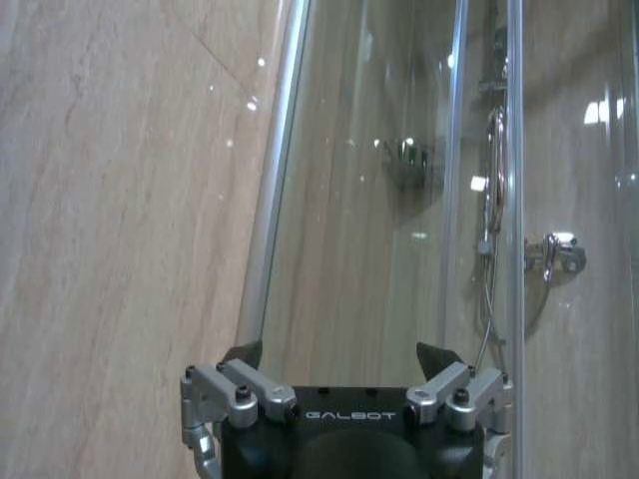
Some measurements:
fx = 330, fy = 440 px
What is the distance between the camera and the spot at column 433, row 320 in cm? No need to be exact. Digits only. -> 117
Would you say the spot at column 333, row 333 sits under 110 cm away from the camera? -> Yes.
Tell me how far into the scene the spot at column 538, row 322 sits, measured from the camera. Give it in cm. No need to be exact. Digits only. -> 112
How far off is the spot at column 282, row 49 from whoever took this picture in cm? No need to be exact. Digits only. -> 76
depth from camera for the spot at column 619, row 249
Give it in cm. No need to be exact. Digits only. -> 108
